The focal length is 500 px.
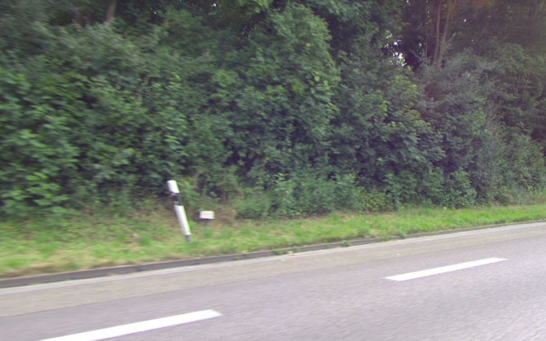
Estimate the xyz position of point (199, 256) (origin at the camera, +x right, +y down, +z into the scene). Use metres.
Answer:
(-1.26, 1.44, 8.90)

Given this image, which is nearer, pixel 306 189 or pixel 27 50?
pixel 27 50

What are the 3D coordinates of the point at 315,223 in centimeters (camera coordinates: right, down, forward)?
(109, 129, 1259)

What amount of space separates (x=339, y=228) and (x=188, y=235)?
148 inches

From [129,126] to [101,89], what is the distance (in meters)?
0.96

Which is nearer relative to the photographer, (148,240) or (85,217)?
(148,240)

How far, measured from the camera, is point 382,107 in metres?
15.1

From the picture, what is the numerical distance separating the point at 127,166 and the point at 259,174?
10.8ft

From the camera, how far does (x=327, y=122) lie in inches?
594

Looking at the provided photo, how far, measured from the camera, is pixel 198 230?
10.9 m

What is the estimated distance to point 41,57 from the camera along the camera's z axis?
38.1 feet

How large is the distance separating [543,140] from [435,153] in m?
11.7

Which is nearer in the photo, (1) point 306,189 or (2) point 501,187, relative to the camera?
(1) point 306,189

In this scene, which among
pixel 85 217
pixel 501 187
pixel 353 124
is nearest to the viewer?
pixel 85 217

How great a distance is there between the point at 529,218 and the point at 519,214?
1.03 feet

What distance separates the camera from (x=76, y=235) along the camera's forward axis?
9792mm

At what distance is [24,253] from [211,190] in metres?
5.06

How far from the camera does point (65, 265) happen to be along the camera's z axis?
25.1ft

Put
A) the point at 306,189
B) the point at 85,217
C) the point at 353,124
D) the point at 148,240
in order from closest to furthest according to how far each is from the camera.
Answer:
the point at 148,240, the point at 85,217, the point at 306,189, the point at 353,124

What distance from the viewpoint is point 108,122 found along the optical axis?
11.2 meters

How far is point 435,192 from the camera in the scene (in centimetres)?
1674

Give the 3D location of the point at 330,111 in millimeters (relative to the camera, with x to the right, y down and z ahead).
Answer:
(1762, -1724, 15190)

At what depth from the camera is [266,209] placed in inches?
498
